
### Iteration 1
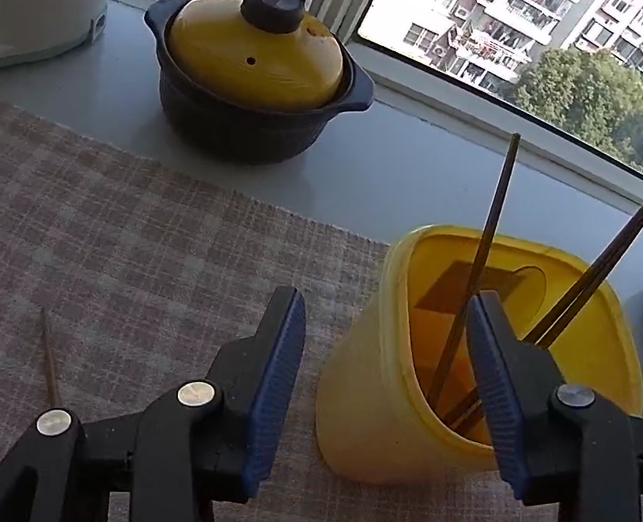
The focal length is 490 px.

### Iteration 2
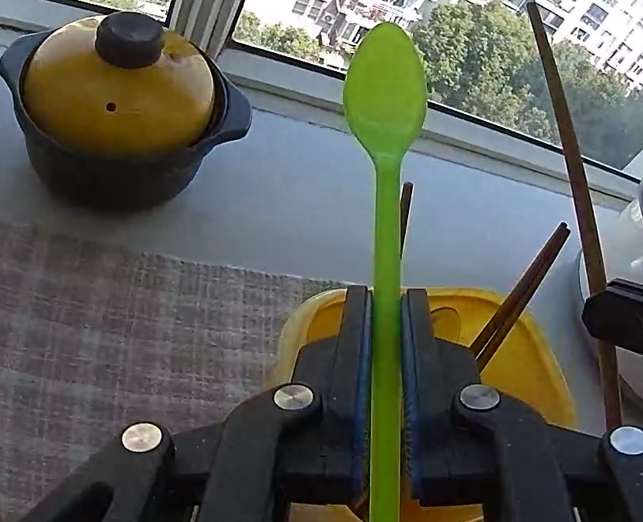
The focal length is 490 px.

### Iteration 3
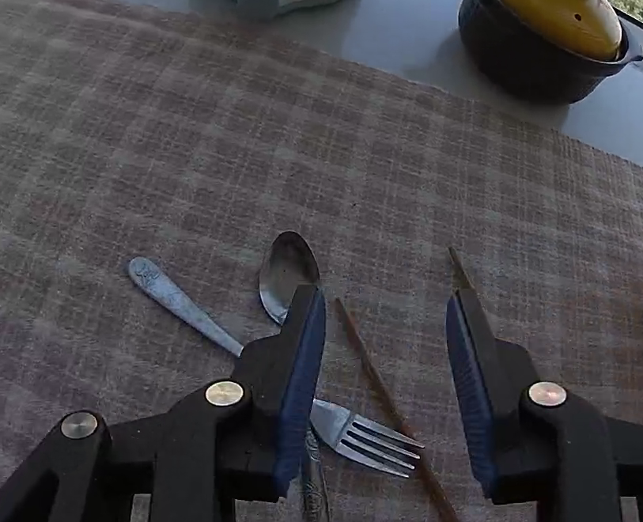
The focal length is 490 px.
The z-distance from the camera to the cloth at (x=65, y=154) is 273 mm.
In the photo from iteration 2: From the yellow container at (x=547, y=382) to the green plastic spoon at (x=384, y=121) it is 177 mm.
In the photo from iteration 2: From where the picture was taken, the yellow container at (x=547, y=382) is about 232 mm away.
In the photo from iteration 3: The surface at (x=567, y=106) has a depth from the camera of 404 mm.
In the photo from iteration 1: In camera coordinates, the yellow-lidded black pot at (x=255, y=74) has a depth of 322 mm.
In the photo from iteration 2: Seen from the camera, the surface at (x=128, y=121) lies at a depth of 284 mm.
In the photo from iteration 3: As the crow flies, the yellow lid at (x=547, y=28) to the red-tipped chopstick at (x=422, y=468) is 323 mm.
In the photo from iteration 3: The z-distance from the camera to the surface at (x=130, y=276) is 253 mm.
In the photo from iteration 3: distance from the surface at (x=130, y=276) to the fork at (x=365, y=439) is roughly 150 mm
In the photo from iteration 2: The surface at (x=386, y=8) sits 460 mm from the camera.
